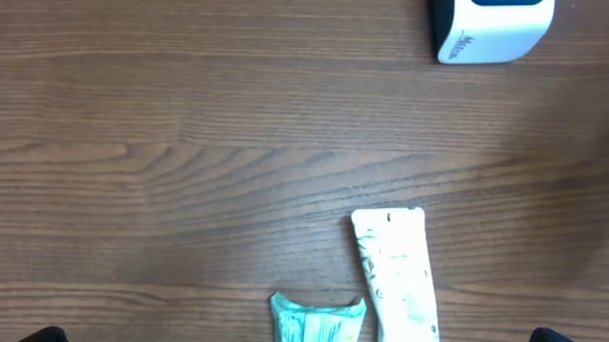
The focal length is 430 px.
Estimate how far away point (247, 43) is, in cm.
40.7
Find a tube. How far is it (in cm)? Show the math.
Position in the image: (389, 227)
Endpoints: (378, 327), (437, 319)
Apparent size = √((437 - 378)² + (327 - 319)²) = 60 px
Physical size ≈ 4.9 cm
Depth = focal length × physical size / apparent size = 430 × 4.9 / 60 = 35.1 cm
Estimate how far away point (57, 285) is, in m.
0.36
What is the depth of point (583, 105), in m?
0.42
